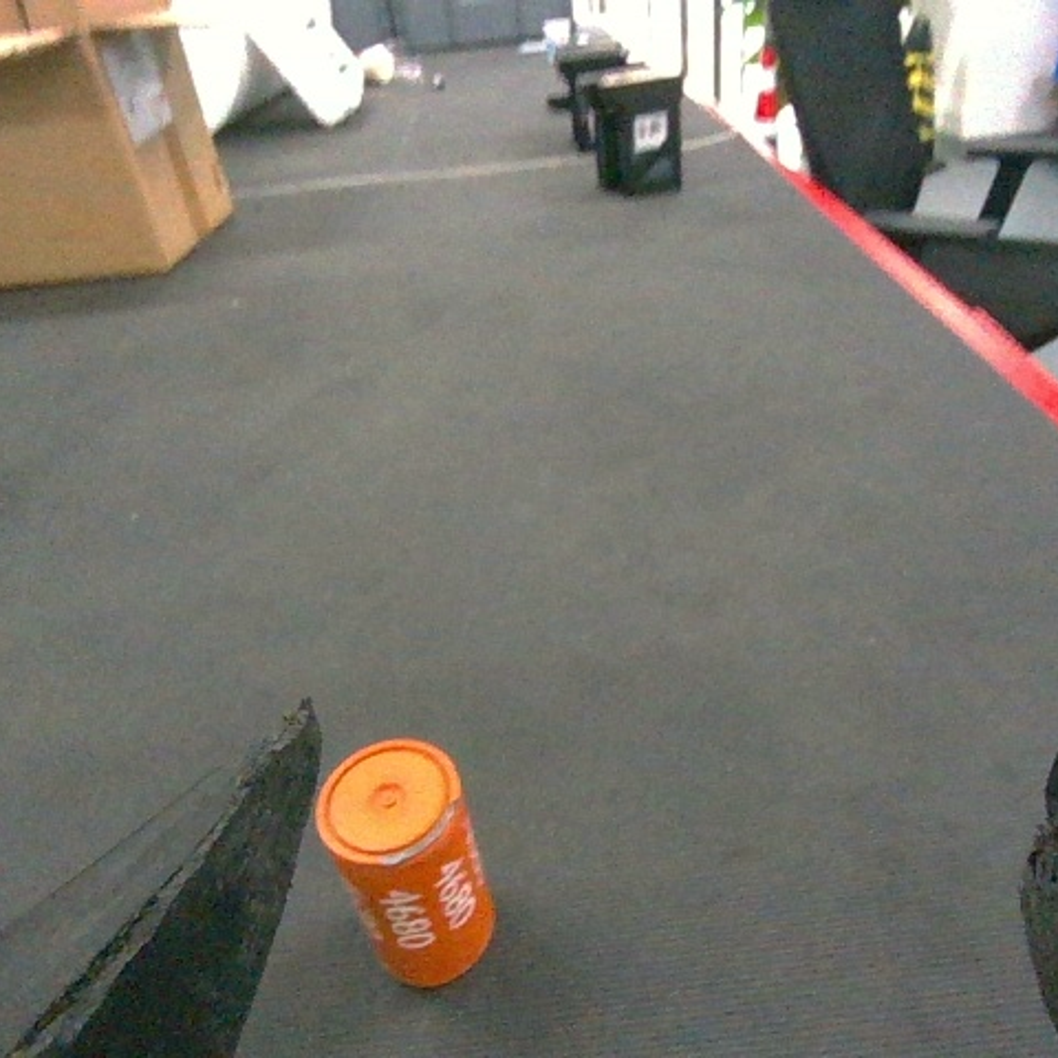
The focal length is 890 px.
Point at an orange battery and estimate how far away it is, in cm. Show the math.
Position in the image: (393, 814)
Opposite edges: (352, 891), (471, 834)
Size in the image = sqrt((471 - 352)^2 + (891 - 834)^2) = 132 px
Physical size ≈ 4.0 cm
Depth = focal length * physical size / size in the image = 890 * 4.0 / 132 = 27.0 cm
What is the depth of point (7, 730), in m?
0.433
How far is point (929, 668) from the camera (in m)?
0.415
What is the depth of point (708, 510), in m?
0.541
